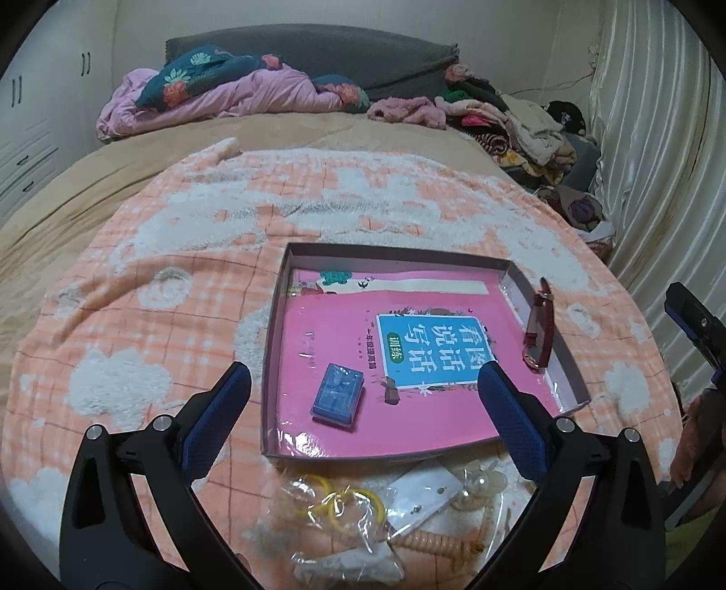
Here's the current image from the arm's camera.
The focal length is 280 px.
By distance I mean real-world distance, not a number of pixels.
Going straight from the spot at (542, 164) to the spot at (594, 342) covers 1514 millimeters.
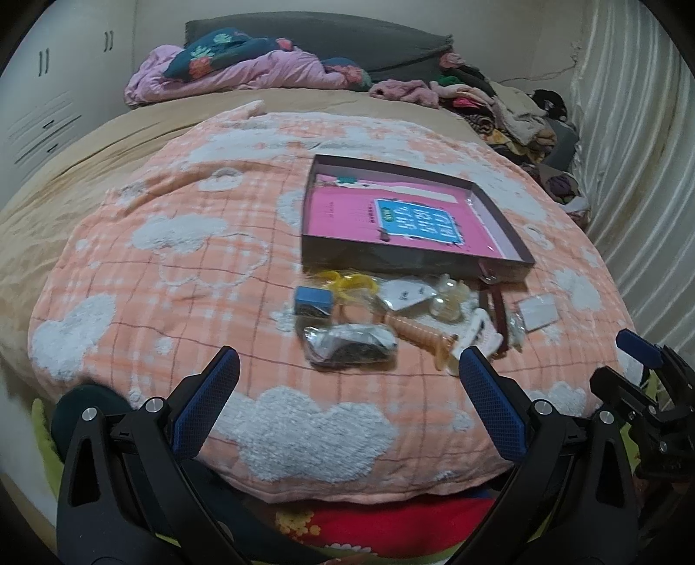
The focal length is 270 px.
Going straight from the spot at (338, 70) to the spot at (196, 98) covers 820 millimeters.
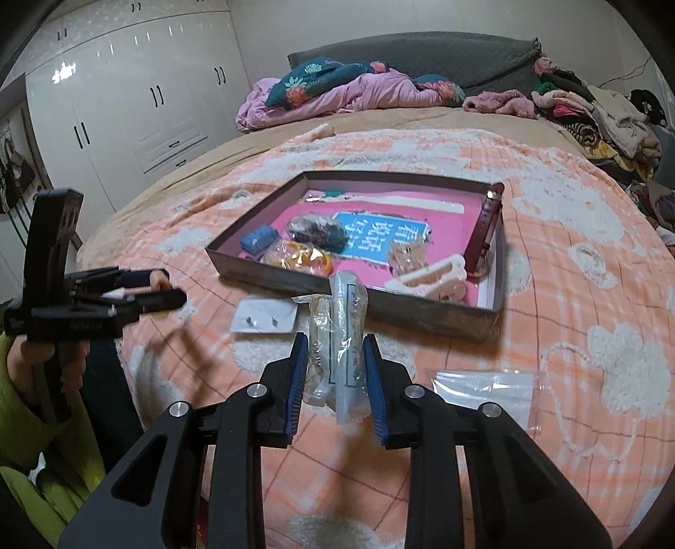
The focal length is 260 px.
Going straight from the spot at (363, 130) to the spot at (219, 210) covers 620 millimeters.
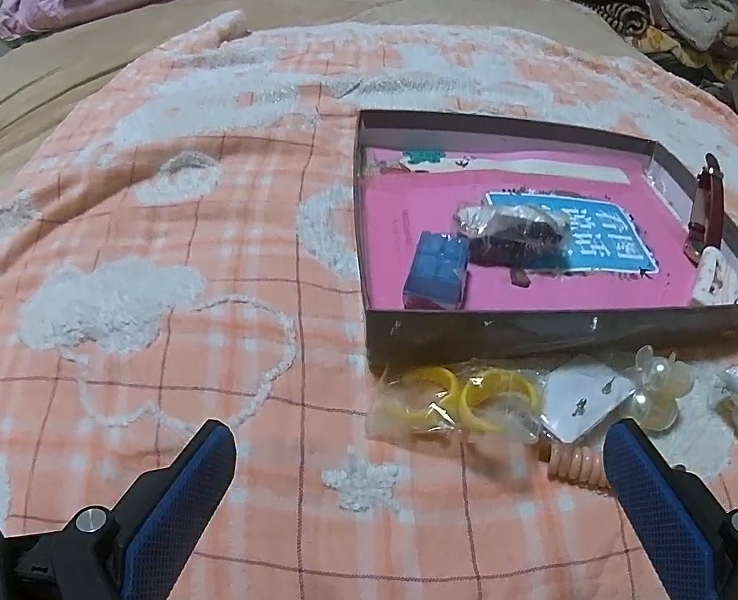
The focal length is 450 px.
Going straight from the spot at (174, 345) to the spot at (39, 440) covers 99 millimeters.
